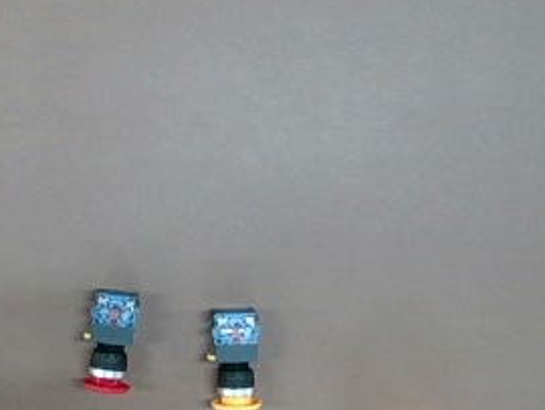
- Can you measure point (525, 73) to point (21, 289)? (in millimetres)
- 423 millimetres
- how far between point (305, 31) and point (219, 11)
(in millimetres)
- 68 millimetres
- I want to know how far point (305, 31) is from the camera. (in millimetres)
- 612 millimetres
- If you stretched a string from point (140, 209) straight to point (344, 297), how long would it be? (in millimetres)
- 174 millimetres
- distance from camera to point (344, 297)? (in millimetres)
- 623 millimetres
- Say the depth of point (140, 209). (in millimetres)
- 599 millimetres
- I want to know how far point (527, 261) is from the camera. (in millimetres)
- 642 millimetres
